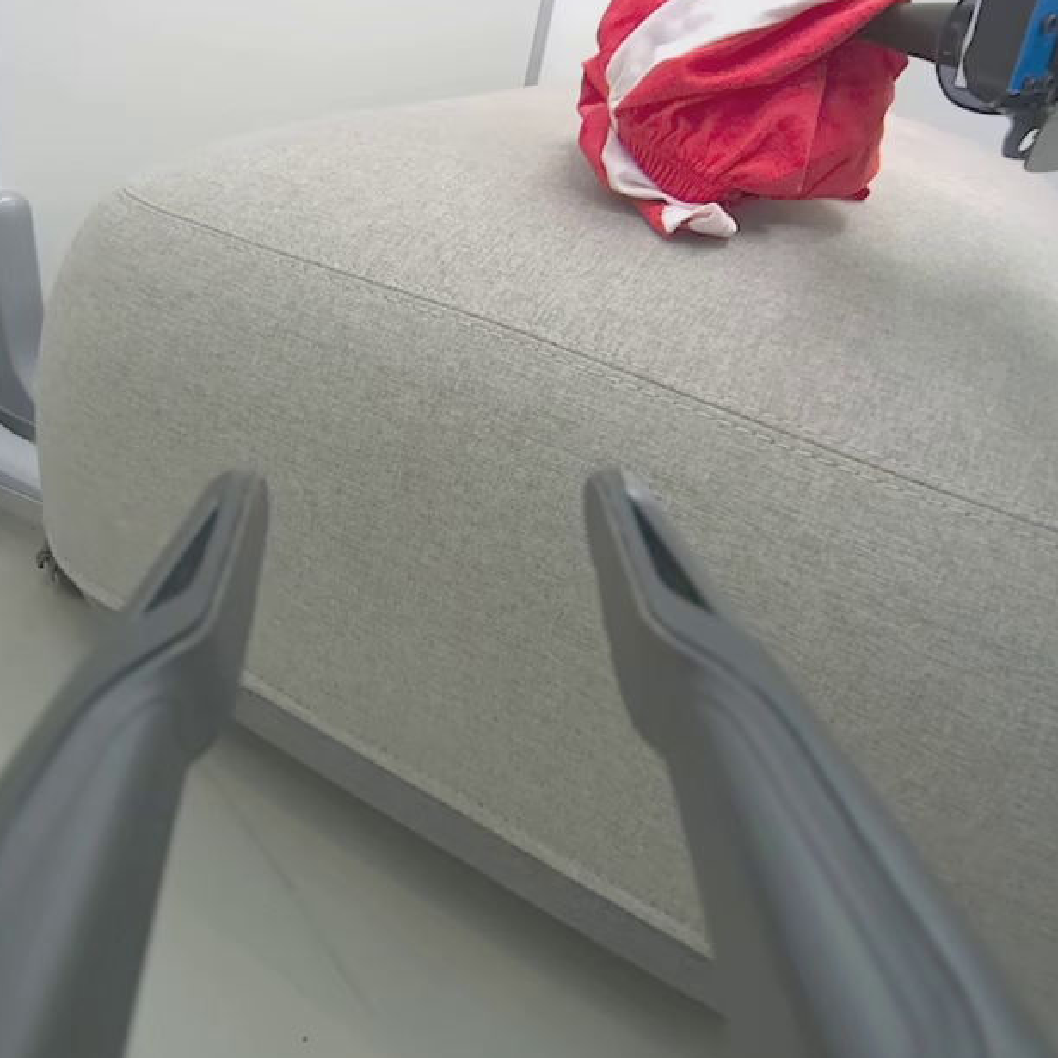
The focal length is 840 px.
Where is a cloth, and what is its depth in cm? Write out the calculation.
Location: (735, 93)
Edge pixels: (599, 49), (881, 124)
Apparent span = sqrt((881 - 599)^2 + (124 - 49)^2) = 292 px
True span ≈ 12.9 cm
Distance from the camera = focal length * true span / apparent span = 840 * 12.9 / 292 = 37.1 cm
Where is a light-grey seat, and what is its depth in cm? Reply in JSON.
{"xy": [375, 312], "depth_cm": 32.9}
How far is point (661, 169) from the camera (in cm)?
35.2
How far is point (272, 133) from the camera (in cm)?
45.0
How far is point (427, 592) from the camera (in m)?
0.337
